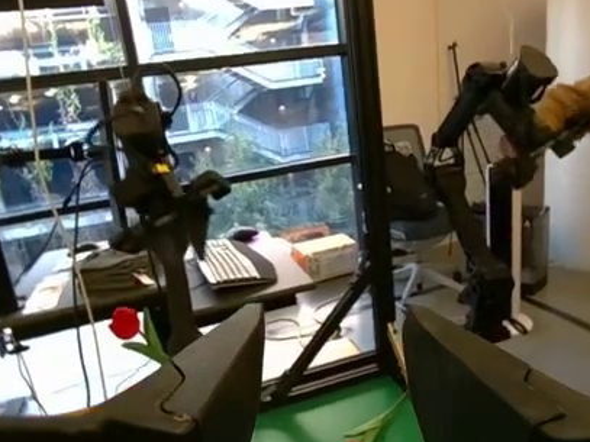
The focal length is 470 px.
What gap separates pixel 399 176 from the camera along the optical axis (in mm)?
3118

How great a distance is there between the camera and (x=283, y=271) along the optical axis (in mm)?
1346

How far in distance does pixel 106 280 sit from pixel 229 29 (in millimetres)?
2794

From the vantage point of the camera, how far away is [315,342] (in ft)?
2.809

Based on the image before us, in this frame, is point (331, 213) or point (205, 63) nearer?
point (205, 63)

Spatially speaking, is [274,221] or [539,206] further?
[274,221]

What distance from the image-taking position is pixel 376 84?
76.5cm

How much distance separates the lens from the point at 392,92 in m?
3.441

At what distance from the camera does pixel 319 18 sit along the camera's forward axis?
3.616m

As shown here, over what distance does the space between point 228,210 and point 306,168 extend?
28.17 inches

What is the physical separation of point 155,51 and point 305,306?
2076 mm

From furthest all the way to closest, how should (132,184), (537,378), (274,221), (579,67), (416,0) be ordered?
(274,221) > (416,0) > (579,67) > (132,184) > (537,378)

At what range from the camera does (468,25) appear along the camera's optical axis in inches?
134.61

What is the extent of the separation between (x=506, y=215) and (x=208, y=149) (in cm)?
217.2

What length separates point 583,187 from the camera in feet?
10.397

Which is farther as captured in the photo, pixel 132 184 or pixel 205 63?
pixel 205 63

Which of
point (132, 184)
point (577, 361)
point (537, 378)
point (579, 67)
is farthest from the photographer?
point (579, 67)

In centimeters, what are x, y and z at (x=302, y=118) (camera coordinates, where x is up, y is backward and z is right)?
(81.0, -374.3, 5.6)

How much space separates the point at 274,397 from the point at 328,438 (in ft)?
0.444

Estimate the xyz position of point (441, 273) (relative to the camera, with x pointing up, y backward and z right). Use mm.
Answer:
(-378, -3371, 1054)

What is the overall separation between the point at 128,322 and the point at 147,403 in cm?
55.5

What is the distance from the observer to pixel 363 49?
742 millimetres

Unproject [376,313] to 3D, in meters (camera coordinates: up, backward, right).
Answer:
(-0.173, -0.869, 0.151)
